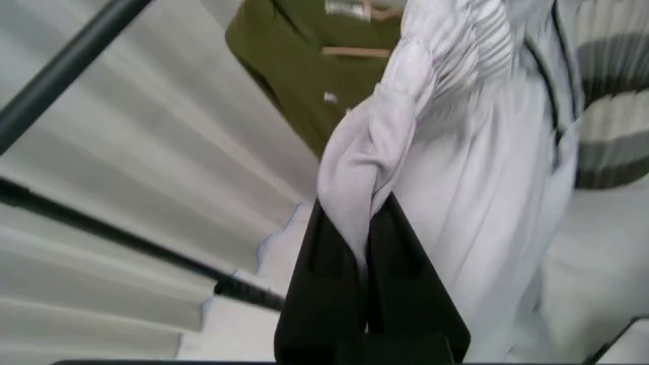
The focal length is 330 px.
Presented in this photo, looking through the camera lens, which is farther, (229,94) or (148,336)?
(148,336)

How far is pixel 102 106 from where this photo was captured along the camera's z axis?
35.61 inches

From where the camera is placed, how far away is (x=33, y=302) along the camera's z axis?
3.374 feet

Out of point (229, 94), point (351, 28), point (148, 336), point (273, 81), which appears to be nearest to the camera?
point (351, 28)

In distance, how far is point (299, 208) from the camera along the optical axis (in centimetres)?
158.3

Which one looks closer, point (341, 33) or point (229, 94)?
point (341, 33)

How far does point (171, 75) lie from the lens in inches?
37.28

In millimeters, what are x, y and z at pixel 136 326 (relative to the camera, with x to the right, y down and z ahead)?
(-768, 588, 1342)

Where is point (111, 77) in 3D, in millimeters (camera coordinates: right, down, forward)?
(-570, -289, 876)

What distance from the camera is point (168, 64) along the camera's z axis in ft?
3.05

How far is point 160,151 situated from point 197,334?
92.9cm

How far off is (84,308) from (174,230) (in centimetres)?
39.8

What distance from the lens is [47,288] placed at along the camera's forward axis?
1.06 m

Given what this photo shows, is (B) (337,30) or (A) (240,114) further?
(A) (240,114)

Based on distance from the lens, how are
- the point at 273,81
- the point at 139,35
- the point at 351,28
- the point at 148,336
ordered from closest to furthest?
1. the point at 351,28
2. the point at 273,81
3. the point at 139,35
4. the point at 148,336

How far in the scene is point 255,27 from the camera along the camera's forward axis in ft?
1.56

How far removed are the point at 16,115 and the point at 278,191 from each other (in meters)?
1.15

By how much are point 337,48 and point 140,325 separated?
141.6 cm

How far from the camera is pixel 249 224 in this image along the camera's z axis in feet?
4.87

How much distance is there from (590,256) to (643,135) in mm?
379

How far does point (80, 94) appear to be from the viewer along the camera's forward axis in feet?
2.82

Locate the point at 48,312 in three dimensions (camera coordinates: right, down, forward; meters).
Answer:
(-0.912, 0.426, 1.080)

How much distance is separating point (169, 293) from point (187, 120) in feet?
2.64
